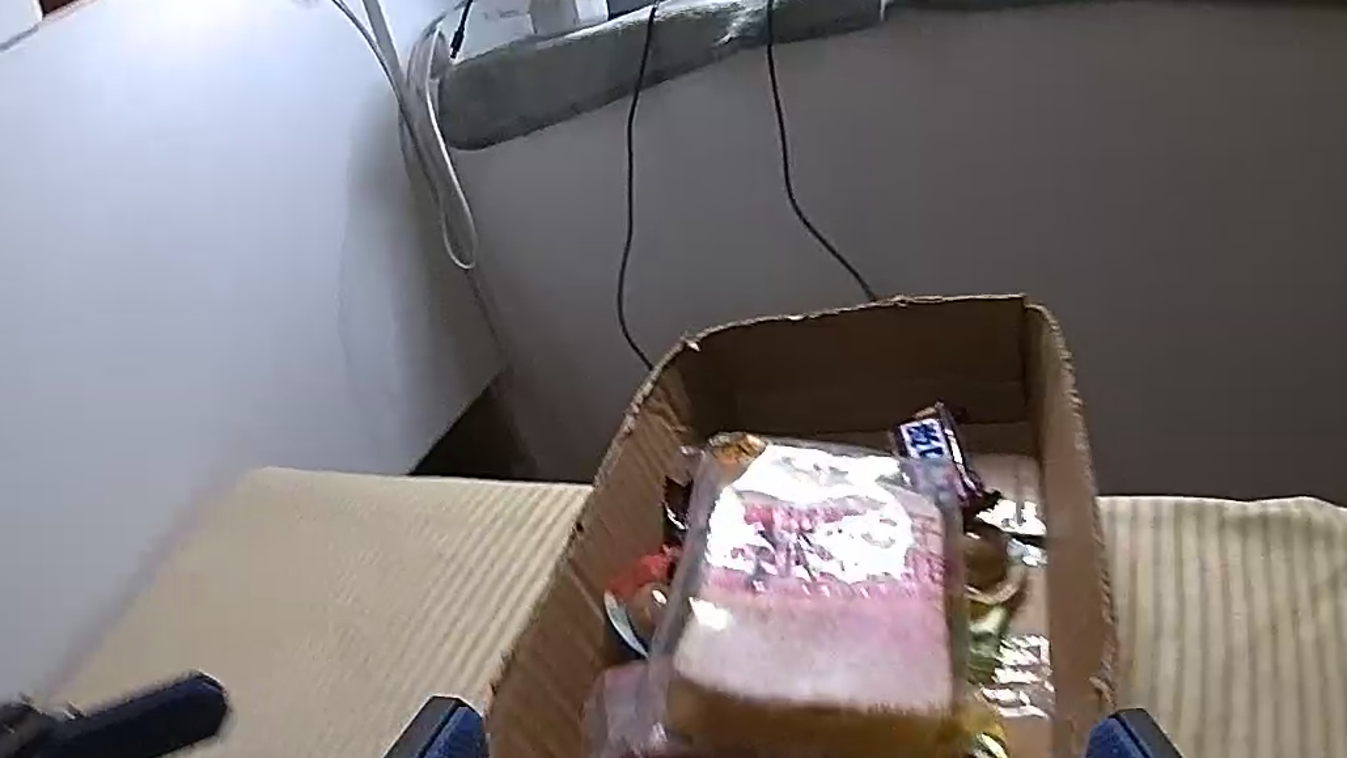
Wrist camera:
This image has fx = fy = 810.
Starting from the centre of the picture, which direction leads away from the blue-wrapped bar, right or left?
Answer:
left
From which side should air be blown at the blue-wrapped bar to move it away from the photo's middle, left or right?
Answer:
left
